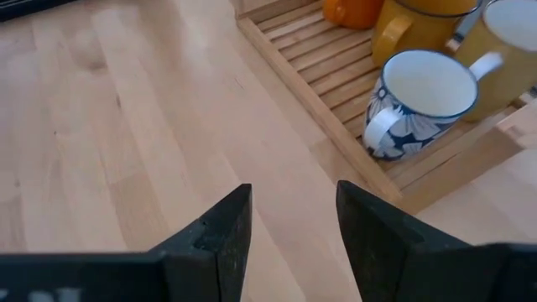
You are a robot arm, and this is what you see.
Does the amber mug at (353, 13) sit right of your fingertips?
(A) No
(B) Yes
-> B
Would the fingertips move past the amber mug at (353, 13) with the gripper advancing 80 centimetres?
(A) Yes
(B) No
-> A
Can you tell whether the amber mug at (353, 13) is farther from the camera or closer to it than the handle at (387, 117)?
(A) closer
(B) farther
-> B
